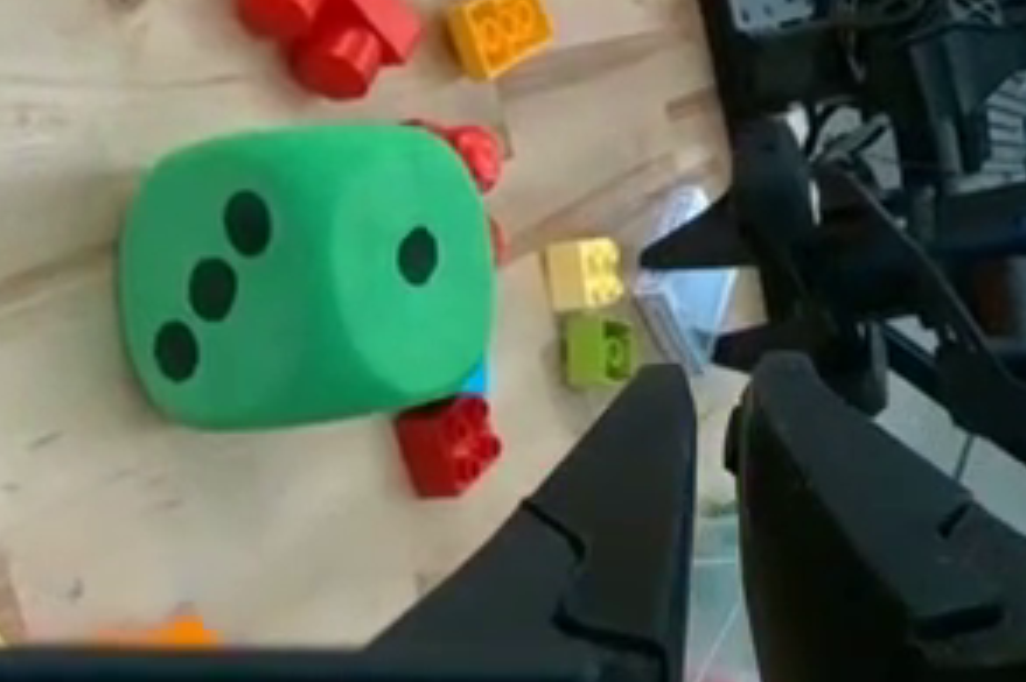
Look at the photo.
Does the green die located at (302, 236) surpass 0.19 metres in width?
No
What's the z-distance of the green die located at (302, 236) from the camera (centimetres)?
28.6 centimetres from the camera.
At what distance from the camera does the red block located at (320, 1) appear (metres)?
About 0.378 metres from the camera.
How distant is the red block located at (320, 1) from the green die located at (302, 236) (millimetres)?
Roughly 120 millimetres in a straight line.
